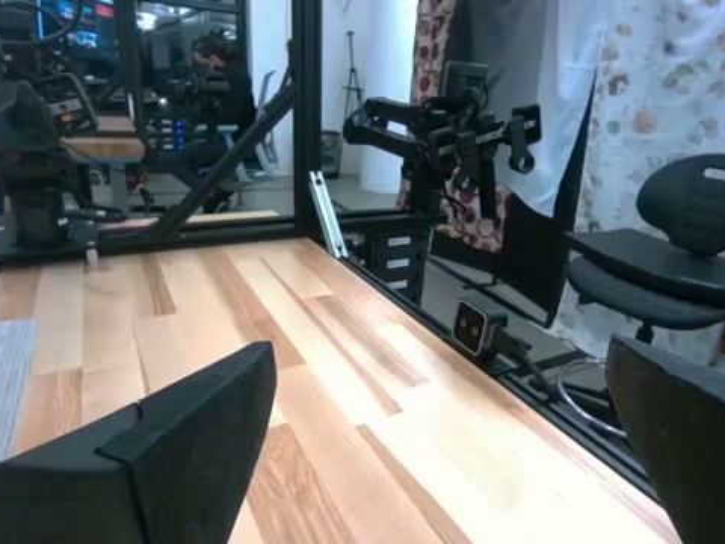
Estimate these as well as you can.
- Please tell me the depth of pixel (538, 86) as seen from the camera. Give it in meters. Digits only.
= 2.585
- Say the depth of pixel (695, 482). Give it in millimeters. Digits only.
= 75
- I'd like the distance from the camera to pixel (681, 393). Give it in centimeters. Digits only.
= 7.7
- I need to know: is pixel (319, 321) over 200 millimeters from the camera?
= yes
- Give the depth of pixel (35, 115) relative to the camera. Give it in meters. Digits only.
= 0.506
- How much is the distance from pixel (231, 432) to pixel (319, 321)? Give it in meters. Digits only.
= 0.449
